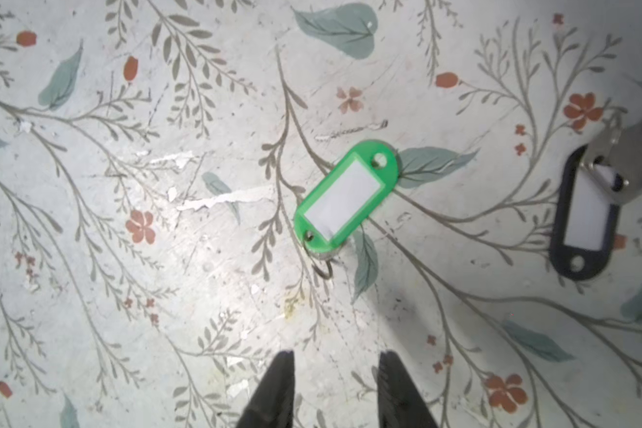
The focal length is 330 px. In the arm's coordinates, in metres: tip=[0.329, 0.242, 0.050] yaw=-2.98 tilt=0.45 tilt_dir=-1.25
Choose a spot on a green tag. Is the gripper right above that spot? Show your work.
Green tag: pixel (355, 187)
Spot straight below the gripper: (341, 310)
Gap right in the picture ≈ 0.006 m
Gap up in the picture ≈ 0.048 m
Picture right, in the arm's axes = (cos(yaw), sin(yaw)) = (cos(-2.98), sin(-2.98)) = (-0.987, -0.161)
Picture up, in the arm's axes = (-sin(yaw), cos(yaw)) = (0.161, -0.987)
Move = gap right × picture right + gap up × picture up = 0.006 × (-0.987, -0.161) + 0.048 × (0.161, -0.987) = (0.002, -0.048) m
New position = tip + move = (0.329, 0.242) + (0.002, -0.048) = (0.331, 0.194) m
Length of the move = √(0.002² + (-0.048)²) = 0.048 m
Lined up (within 0.02 m)? 0.048 ≥ 0.02, so no
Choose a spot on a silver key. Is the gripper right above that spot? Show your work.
Silver key: pixel (632, 150)
Spot straight below the gripper: (341, 310)
Gap right in the picture ≈ 0.105 m
Gap up in the picture ≈ 0.060 m
Picture right, in the arm's axes = (cos(yaw), sin(yaw)) = (cos(-2.98), sin(-2.98)) = (-0.987, -0.161)
Picture up, in the arm's axes = (-sin(yaw), cos(yaw)) = (0.161, -0.987)
Move = gap right × picture right + gap up × picture up = 0.105 × (-0.987, -0.161) + 0.060 × (0.161, -0.987) = (-0.094, -0.076) m
New position = tip + move = (0.329, 0.242) + (-0.094, -0.076) = (0.235, 0.166) m
Length of the move = √((-0.094)² + (-0.076)²) = 0.121 m
Lined up (within 0.02 m)? 0.121 ≥ 0.02, so no
